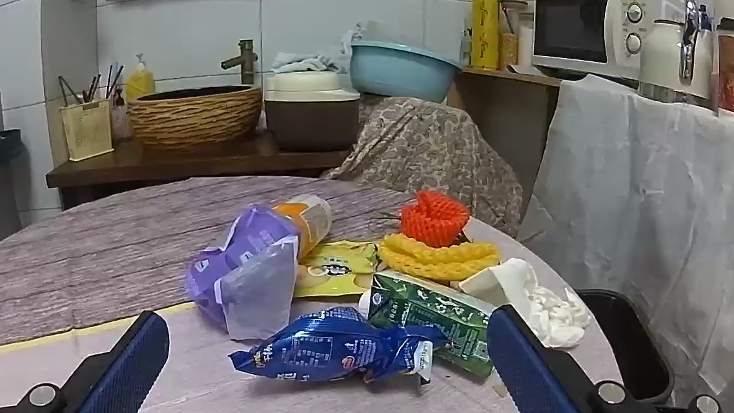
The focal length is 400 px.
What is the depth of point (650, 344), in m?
0.46
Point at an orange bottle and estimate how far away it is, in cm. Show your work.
Position in the image: (306, 217)
Edges: (296, 198), (320, 242)
Size in pixels = √((320 - 296)² + (242 - 198)²) = 50 px
Real size ≈ 5.3 cm
Depth = focal length × real size / size in pixels = 400 × 5.3 / 50 = 42.4 cm
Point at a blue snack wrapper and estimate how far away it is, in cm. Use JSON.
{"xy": [333, 350], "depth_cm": 23.9}
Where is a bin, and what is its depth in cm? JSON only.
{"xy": [629, 341], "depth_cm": 52.5}
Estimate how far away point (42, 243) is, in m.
0.46
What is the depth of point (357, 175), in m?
0.97
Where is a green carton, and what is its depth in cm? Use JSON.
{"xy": [430, 314], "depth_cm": 28.7}
